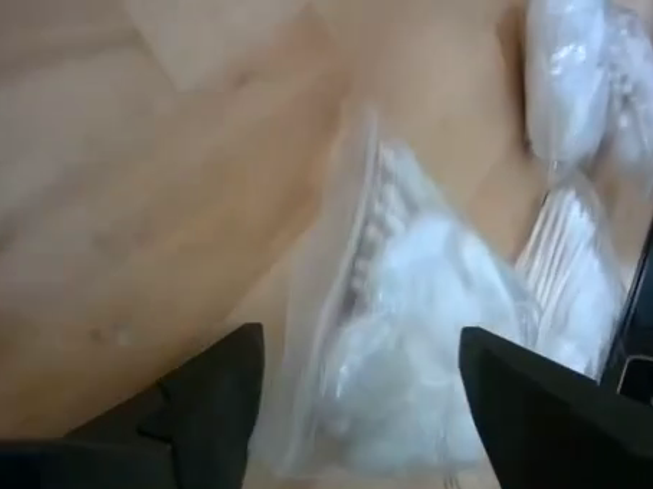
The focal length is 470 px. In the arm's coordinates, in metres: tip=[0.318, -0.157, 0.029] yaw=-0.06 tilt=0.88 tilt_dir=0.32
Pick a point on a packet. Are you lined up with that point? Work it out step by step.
Packet: at (423, 345)
Where the gripper would land if lowered vertically: (342, 341)
Error right in the picture ≈ 0.024 m
Error up in the picture ≈ -0.005 m
Picture right, in the arm's axes = (cos(yaw), sin(yaw)) = (cos(-0.06), sin(-0.06)) = (0.998, -0.060)
Picture up, in the arm's axes = (-sin(yaw), cos(yaw)) = (0.060, 0.998)
Move = error right × picture right + error up × picture up = 0.024 × (0.998, -0.060) + (-0.005) × (0.060, 0.998) = (0.024, -0.006) m
Goal = tip + move = (0.318, -0.157) + (0.024, -0.006) = (0.342, -0.163) m
Distance to move = √(0.024² + (-0.006)²) = 0.025 m
Lined up (within 0.02 m)? 0.025 ≥ 0.02, so no
